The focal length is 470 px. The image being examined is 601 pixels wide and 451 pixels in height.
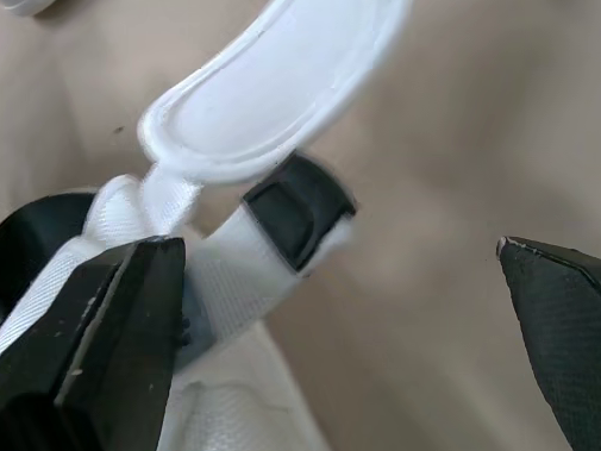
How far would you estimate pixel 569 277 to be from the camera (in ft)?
0.252

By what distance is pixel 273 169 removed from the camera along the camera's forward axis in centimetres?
9.7

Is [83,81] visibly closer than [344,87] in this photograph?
No

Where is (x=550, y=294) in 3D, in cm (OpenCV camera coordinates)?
(4.5, 1.2, 8.3)

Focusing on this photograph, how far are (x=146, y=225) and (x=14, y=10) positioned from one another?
0.701 ft

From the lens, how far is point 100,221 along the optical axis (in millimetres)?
128

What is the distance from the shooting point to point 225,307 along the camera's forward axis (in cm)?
9.3

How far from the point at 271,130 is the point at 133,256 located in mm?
44

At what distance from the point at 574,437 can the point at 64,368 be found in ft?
0.254

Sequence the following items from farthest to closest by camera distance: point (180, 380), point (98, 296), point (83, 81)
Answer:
point (83, 81)
point (180, 380)
point (98, 296)

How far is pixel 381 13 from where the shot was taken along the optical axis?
100 mm

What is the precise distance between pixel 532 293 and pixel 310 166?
0.163ft

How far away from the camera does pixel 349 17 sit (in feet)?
0.343

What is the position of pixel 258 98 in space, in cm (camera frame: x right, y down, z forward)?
(-1.0, -3.1, 11.0)

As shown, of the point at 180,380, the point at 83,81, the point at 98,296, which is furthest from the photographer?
the point at 83,81

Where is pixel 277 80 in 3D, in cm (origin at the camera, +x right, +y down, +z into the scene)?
(-0.5, -3.5, 10.9)

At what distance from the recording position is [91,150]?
219 mm

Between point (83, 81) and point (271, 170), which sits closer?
point (271, 170)

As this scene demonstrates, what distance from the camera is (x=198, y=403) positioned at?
10.1 cm

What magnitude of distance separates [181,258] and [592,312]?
73 mm

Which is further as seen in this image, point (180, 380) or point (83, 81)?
point (83, 81)

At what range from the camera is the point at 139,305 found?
0.070 m
